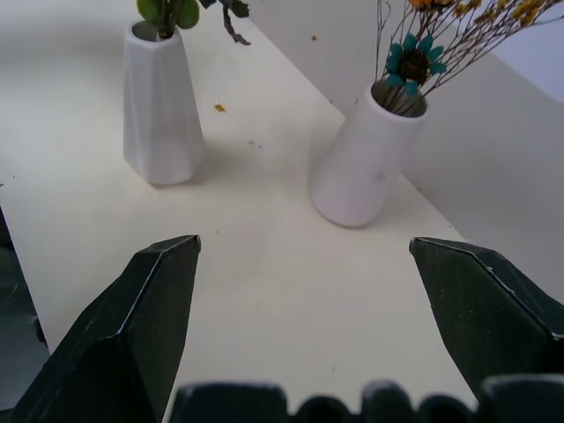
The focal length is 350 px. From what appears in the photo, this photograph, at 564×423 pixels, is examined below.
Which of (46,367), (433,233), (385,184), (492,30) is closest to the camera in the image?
(46,367)

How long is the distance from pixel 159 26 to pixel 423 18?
19.4cm

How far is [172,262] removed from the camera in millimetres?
79

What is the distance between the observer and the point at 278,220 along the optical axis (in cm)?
36.9

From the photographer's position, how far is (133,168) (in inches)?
14.06

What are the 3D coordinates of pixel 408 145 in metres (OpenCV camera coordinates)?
(0.111, -0.055, 0.295)

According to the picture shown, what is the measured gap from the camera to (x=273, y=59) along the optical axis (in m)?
0.530

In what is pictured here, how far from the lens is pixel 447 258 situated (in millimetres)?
85

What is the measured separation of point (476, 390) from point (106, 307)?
7.6 cm

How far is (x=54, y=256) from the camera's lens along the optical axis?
29.7 cm

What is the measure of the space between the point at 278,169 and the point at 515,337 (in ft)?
1.168

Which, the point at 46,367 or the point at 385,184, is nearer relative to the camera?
the point at 46,367

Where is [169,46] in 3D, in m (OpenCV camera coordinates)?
(-0.080, -0.123, 0.258)

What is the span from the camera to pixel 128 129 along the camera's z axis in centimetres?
31.8

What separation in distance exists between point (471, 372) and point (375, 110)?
235 mm

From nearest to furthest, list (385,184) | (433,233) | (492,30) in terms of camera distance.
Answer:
(492,30) < (385,184) < (433,233)

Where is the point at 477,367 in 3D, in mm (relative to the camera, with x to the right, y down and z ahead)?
(42, 33, 72)

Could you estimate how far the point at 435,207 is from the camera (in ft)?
1.426

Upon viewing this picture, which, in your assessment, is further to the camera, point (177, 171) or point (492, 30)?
point (177, 171)

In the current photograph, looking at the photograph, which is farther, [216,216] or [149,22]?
[216,216]

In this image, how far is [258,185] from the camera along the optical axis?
0.390 metres

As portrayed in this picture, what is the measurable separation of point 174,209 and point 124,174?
0.216ft

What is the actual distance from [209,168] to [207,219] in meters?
0.066
